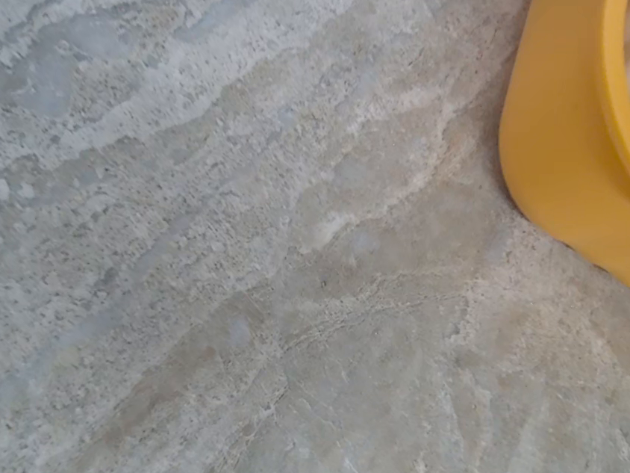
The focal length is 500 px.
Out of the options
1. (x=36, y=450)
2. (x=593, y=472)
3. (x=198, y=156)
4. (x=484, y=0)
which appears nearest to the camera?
(x=36, y=450)

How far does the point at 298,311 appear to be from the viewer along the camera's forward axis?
18.4cm

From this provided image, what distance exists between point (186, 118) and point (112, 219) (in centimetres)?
4.3

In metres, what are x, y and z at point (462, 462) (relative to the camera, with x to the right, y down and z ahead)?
(0.060, 0.087, 0.195)

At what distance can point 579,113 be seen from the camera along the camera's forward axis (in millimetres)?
169

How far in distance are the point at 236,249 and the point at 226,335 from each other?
29mm

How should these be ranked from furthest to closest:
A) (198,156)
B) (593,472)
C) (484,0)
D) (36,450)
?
(484,0) → (593,472) → (198,156) → (36,450)

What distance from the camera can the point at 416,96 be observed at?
0.222 m

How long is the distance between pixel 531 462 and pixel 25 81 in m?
0.235

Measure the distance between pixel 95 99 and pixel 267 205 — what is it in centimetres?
6.6

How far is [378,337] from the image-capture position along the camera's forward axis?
193mm

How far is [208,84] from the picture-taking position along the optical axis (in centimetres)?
19.0

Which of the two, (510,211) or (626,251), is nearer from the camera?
(626,251)

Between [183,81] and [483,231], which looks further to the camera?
[483,231]

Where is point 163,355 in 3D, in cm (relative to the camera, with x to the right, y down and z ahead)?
(-5.1, 3.8, 16.4)

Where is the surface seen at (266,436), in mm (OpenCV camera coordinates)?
(-18, 67, 170)

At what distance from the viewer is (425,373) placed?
0.648 ft

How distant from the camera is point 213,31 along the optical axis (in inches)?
7.66

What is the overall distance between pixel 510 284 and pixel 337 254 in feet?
0.271

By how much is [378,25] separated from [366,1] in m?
0.010

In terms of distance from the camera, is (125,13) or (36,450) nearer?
(36,450)

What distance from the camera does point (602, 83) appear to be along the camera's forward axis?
0.520 feet

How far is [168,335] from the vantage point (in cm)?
16.6
